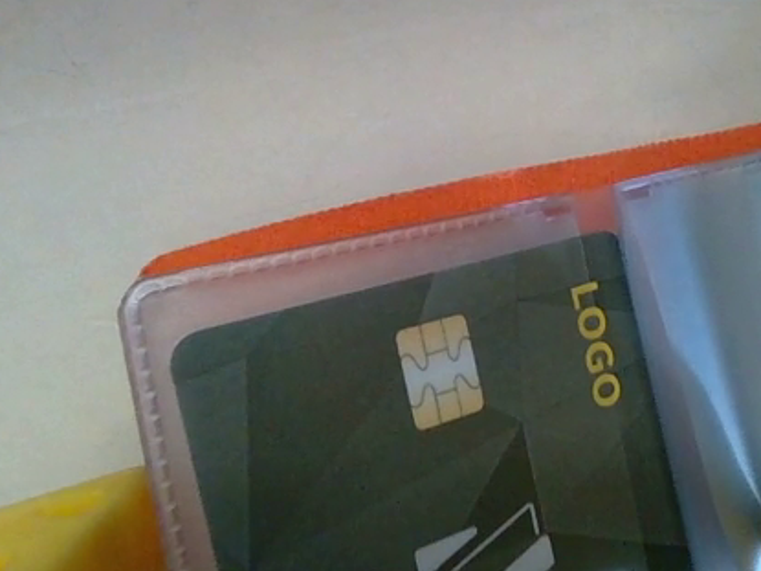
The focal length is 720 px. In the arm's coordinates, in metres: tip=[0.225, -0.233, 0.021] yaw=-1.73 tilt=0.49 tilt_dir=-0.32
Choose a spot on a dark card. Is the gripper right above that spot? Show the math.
Dark card: pixel (426, 478)
Spot straight below the gripper: (473, 504)
Error right in the picture ≈ -0.006 m
Error up in the picture ≈ 0.007 m
Picture right, in the arm's axes = (cos(yaw), sin(yaw)) = (cos(-1.73), sin(-1.73)) = (-0.159, -0.987)
Picture up, in the arm's axes = (-sin(yaw), cos(yaw)) = (0.987, -0.159)
Move = error right * picture right + error up * picture up = -0.006 * (-0.159, -0.987) + 0.007 * (0.987, -0.159) = (0.008, 0.005) m
New position = tip + move = (0.225, -0.233) + (0.008, 0.005) = (0.233, -0.228) m
Distance to move = sqrt(0.008^2 + 0.005^2) = 0.009 m
Lined up (within 0.02 m)? 0.009 < 0.02, so yes
